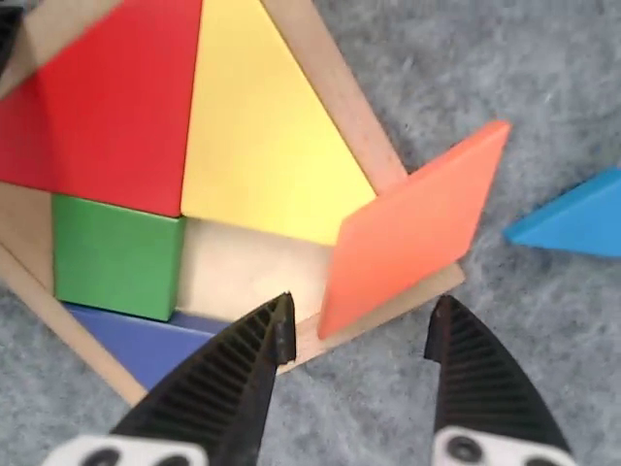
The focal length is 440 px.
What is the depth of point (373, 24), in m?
0.122
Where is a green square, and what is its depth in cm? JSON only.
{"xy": [112, 252], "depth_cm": 14.8}
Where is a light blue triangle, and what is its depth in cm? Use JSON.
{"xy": [572, 213], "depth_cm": 13.6}
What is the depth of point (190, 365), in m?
0.098
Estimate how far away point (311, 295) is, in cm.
15.9
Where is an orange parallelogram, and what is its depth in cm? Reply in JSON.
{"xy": [407, 227], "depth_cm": 13.9}
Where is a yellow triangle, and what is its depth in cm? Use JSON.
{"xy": [263, 126], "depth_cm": 13.1}
